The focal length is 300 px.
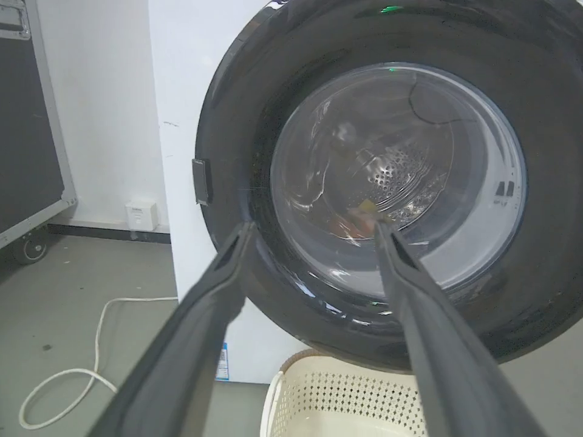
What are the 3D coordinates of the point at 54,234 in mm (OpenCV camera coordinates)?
(-923, 63, 1213)

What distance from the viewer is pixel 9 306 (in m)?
0.862

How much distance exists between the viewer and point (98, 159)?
1.060 meters

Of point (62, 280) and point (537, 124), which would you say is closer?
point (537, 124)

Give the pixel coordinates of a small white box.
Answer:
[141, 217]

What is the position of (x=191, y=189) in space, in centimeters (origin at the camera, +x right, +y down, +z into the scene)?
(-14.5, -4.2, 44.7)

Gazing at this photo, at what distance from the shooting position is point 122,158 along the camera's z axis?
1050 millimetres

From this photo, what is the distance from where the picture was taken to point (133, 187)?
1097 mm

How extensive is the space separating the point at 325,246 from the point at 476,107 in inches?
11.78

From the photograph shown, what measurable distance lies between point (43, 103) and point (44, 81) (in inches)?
2.59

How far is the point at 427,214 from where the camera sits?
1.530 ft

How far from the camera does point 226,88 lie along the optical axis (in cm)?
36.3

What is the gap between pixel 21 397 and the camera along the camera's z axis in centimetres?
62.6

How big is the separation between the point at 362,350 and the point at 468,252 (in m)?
0.216

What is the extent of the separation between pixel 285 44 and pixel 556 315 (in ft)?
1.498

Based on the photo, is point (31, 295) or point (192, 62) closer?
point (192, 62)

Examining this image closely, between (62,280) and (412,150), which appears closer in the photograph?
(412,150)

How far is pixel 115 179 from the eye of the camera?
1088 mm
